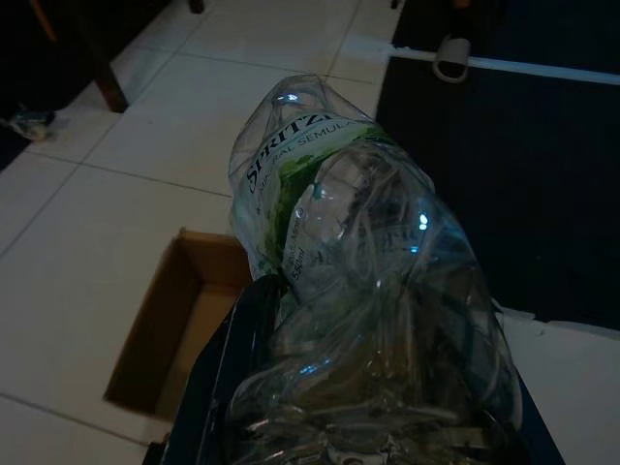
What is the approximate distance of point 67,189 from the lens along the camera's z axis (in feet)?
3.191

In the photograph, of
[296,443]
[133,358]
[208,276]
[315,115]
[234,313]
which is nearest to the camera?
[296,443]

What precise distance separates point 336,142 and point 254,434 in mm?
67

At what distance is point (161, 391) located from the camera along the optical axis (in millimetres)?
703

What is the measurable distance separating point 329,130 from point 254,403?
6.9 centimetres

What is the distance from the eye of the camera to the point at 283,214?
0.331 feet

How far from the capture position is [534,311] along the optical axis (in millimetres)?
781

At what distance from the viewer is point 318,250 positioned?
8.6 centimetres

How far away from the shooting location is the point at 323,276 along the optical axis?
83mm

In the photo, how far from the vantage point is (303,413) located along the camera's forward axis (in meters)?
0.065

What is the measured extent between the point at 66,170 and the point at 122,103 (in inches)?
9.65

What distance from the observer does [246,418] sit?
6.5 cm

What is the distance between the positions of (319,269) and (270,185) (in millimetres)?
33

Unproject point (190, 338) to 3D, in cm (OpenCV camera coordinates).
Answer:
(-23.0, 20.8, 75.6)

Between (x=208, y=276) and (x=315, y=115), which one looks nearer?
(x=315, y=115)

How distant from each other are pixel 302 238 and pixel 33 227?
3.439 ft

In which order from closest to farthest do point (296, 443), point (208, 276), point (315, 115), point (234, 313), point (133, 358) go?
point (296, 443) < point (234, 313) < point (315, 115) < point (133, 358) < point (208, 276)

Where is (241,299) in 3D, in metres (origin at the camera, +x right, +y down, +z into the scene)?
(-0.017, 0.017, 0.095)

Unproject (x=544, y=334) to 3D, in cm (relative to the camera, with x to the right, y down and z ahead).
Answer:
(45.1, 20.2, 75.7)

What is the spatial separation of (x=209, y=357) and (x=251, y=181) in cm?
5.5

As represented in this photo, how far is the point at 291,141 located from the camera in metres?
0.108

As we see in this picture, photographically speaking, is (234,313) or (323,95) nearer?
(234,313)

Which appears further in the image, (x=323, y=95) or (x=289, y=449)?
(x=323, y=95)
